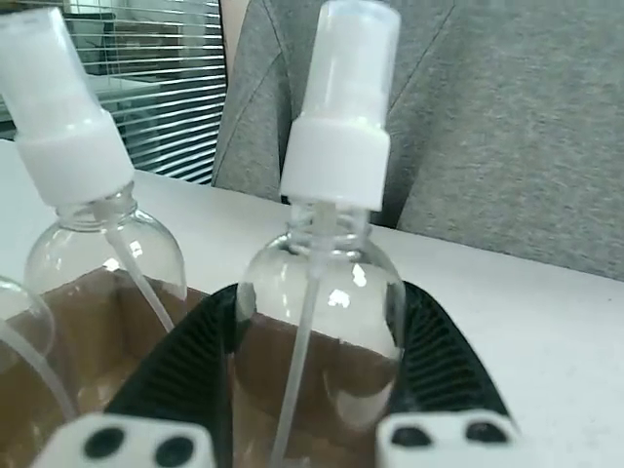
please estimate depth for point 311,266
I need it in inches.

4.2 in

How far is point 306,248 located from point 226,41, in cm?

91.6 cm

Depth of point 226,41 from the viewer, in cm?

90.8 cm

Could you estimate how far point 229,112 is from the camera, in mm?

374 mm

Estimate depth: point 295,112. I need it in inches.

14.6 in

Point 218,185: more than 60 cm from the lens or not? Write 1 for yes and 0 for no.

0

